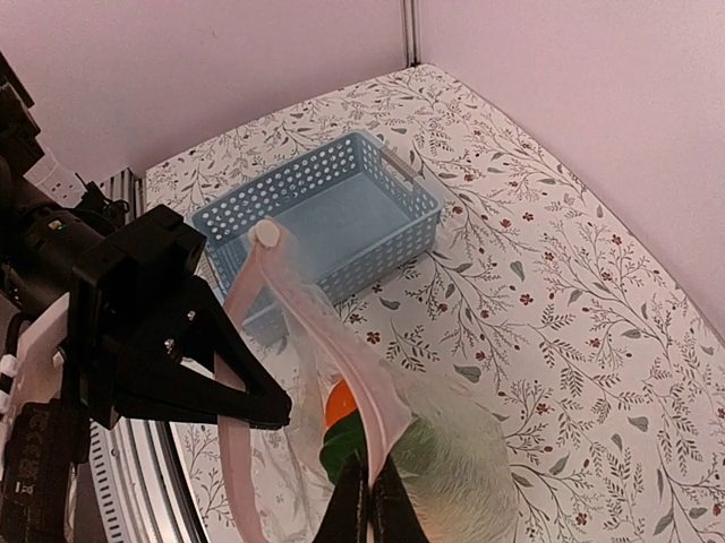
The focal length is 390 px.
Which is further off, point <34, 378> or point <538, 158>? Point <538, 158>
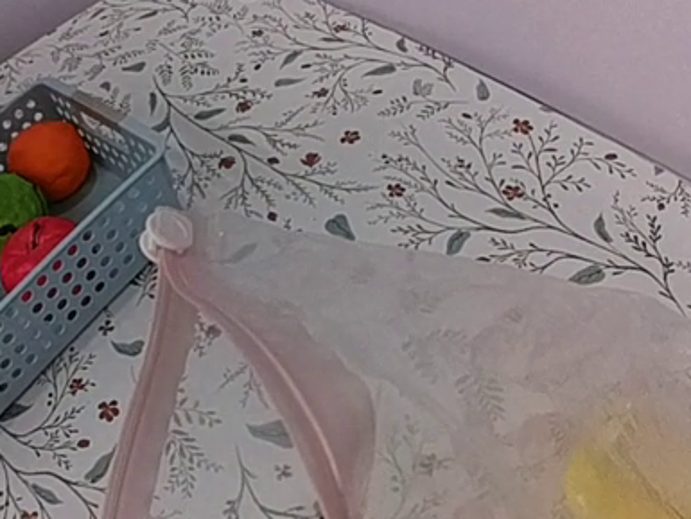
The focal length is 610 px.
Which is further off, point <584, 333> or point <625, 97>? Point <625, 97>
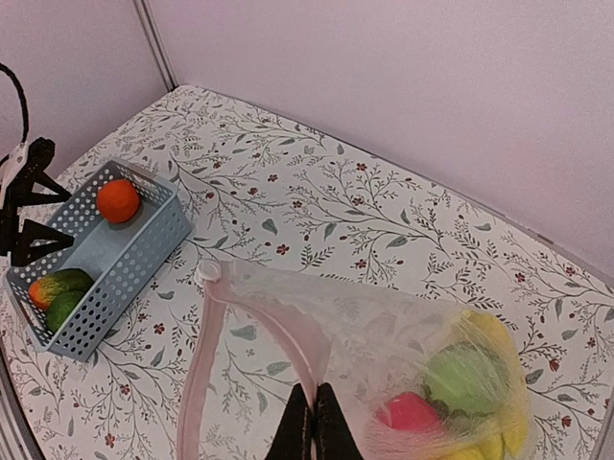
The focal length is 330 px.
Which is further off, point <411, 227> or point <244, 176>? Point <244, 176>
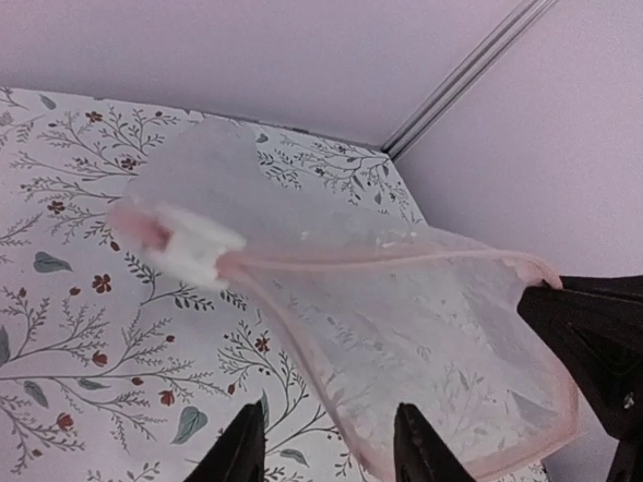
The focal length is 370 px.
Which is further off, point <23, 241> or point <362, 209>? Point <362, 209>
